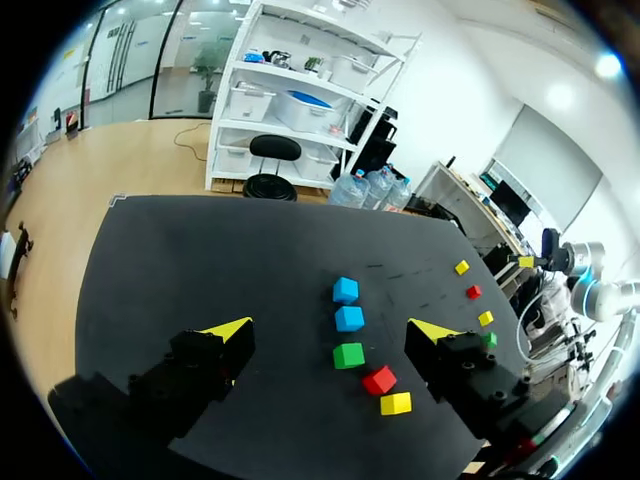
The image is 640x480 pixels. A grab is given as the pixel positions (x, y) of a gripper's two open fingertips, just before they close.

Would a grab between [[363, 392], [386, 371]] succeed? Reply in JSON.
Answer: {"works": true}

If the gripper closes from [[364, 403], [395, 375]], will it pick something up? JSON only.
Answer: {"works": true}

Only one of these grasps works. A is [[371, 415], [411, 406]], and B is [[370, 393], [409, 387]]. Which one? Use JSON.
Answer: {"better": "A", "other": "blocked"}

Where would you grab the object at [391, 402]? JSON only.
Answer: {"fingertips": [[382, 424], [399, 385]]}

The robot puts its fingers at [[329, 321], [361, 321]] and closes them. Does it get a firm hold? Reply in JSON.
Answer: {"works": true}

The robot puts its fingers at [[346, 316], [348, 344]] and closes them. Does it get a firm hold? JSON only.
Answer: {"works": false, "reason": "finger_hits_object"}

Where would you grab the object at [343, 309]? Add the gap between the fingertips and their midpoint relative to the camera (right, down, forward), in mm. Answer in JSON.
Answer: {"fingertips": [[324, 323], [366, 319]], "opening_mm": 73, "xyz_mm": [25, 116, 301]}

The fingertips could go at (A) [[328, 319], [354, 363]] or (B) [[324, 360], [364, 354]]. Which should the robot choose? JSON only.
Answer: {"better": "B", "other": "finger_hits_object"}

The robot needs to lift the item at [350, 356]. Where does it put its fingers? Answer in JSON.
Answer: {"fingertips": [[334, 378], [355, 339]]}

